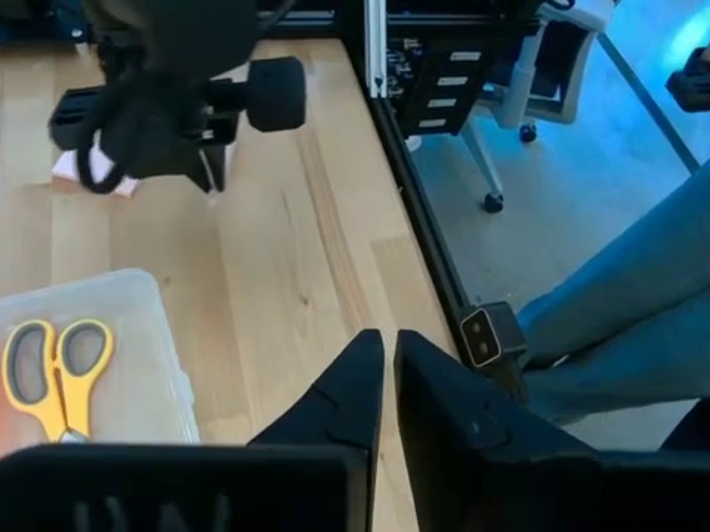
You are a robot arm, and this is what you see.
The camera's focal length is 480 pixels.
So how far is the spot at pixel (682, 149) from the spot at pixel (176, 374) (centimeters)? ~209.6 cm
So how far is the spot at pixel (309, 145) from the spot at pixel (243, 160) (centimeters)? ~7.5 cm
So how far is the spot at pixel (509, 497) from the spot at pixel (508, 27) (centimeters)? ~72.4 cm
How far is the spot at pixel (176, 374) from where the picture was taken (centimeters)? ~35.3 cm
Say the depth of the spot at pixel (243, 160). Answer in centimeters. ~48.8 cm
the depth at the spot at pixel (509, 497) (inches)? ~1.9 in
